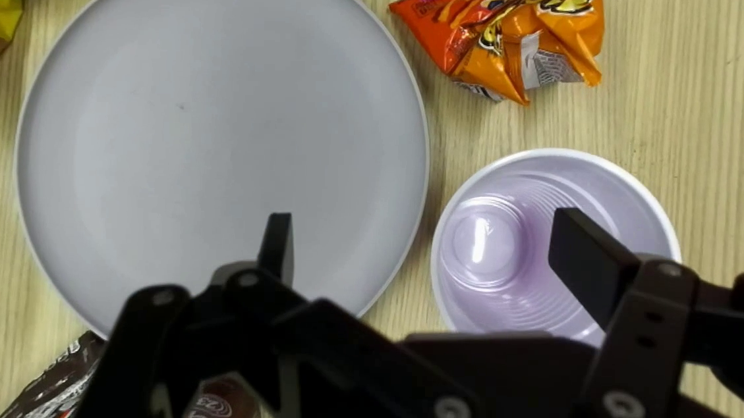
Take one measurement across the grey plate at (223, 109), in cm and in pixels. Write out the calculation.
Real span ≈ 26.5 cm
Edges: (15, 156), (426, 122)
Span in pixels = √((426 − 15)² + (156 − 122)²) = 412 px
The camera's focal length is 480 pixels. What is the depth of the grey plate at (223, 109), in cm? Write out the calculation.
Depth = focal length × real span / span in pixels = 480 × 26.5 / 412 = 30.9 cm
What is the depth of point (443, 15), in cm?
27.4
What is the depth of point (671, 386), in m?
0.072
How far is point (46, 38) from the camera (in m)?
0.334
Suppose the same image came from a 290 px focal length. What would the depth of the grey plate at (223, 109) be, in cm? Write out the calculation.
Depth = focal length × real span / span in pixels = 290 × 26.5 / 412 = 18.7 cm
